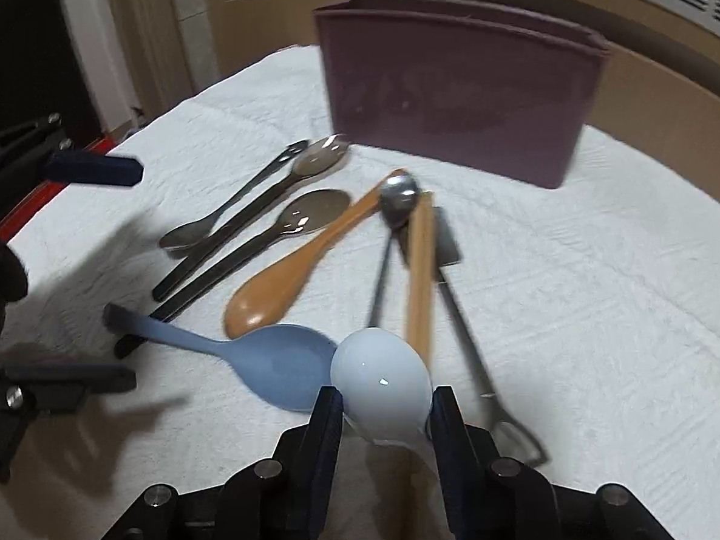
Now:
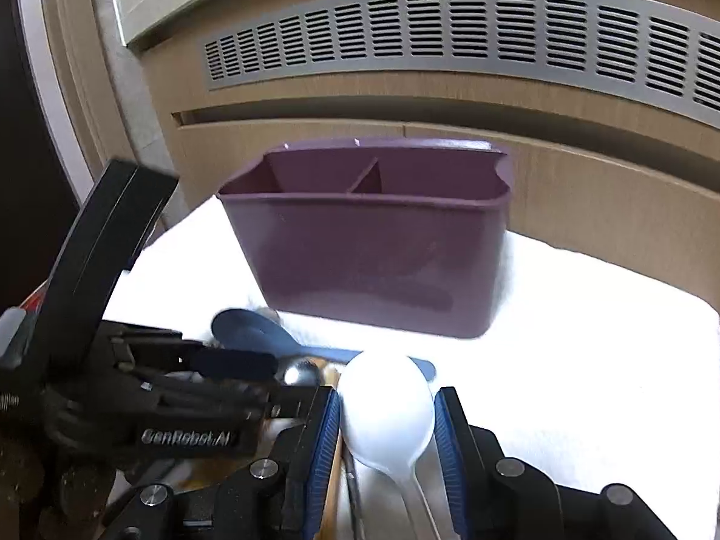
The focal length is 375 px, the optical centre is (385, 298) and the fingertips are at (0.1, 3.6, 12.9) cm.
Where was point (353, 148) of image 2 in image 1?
[449, 3]
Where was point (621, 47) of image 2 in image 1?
out of view
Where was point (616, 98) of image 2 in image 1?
[686, 20]
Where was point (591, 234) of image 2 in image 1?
[646, 132]
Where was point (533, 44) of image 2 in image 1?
out of view
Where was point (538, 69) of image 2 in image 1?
out of view
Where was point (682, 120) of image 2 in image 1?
out of view
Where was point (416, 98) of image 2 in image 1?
out of view
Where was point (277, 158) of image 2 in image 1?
[367, 2]
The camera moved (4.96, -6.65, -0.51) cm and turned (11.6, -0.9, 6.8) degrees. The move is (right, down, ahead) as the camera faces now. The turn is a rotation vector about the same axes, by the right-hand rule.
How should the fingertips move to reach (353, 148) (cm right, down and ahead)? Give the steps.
Match in image 1: (449, 3)
Lens distortion: too large to triangulate
Estimated depth: about 25.1 cm
Right of the camera: about -2.3 cm
Down from the camera: about -10.7 cm
Offset = (right, down, depth) - fingertips = (-2.3, -10.7, 25.1) - (0.1, 3.6, 12.9) = (-2.4, -14.3, 12.2) cm
Would the fingertips close on that exact spot? no
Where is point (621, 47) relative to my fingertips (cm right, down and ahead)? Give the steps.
Match in image 1: out of view, so can't triangulate
Estimated depth: about 17.0 cm
Right of the camera: about 15.8 cm
Down from the camera: about -16.9 cm
Offset = (right, down, depth) - fingertips = (15.8, -16.9, 17.0) - (0.1, 3.6, 12.9) = (15.7, -20.5, 4.1) cm
Would the fingertips close on that exact spot? no
